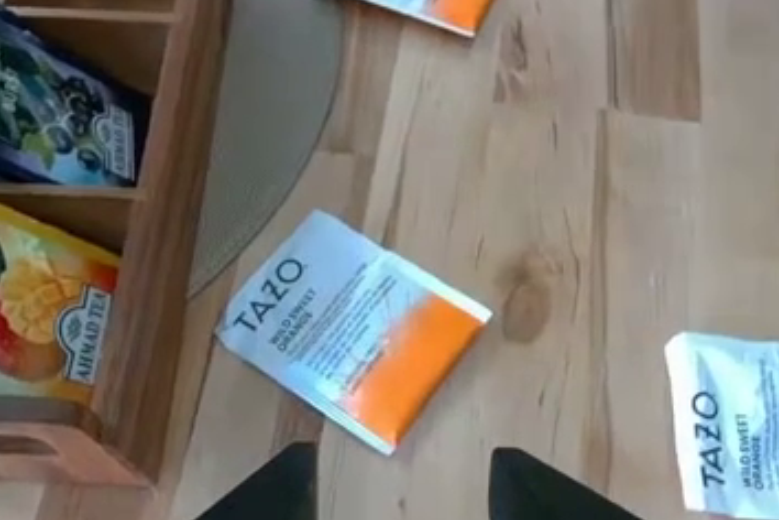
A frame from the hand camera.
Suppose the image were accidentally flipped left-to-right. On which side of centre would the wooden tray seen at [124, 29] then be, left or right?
right
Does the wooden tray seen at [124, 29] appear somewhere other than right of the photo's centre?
yes
